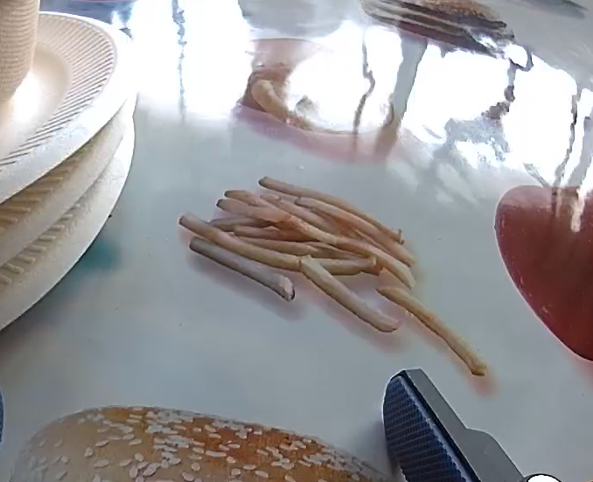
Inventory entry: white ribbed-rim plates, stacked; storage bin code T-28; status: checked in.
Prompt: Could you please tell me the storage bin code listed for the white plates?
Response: The storage bin code listed for the white plates is T-28.

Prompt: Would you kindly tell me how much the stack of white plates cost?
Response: I'm sorry, but the price of the plates can't be told from this photo.

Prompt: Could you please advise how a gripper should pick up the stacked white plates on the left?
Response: Grip the stack gently by its rim and keep it level, as the plates look light and could bend or slide apart.

Prompt: How far away from the viewer does the table at (x=366, y=128) sit in cm? Answer in a sentence.
Response: From the viewpoint of this photo, the table at (x=366, y=128) is 19.6 cm away.

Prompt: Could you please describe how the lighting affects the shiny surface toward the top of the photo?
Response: Bright light is reflecting off the glossy surface there, leaving strong white glare.

Prompt: Tell me how far into the scene the spot at (x=328, y=135) sits, measured from the camera. Report lengths in cm. Answer in a sentence.
Response: The range from the camera to the spot at (x=328, y=135) is 19.0 cm.

Prompt: How far from the camera would you say the spot at (x=579, y=425) is in cm? Answer in a sentence.
Response: Seen from the camera, the spot at (x=579, y=425) lies at a depth of 12.5 cm.

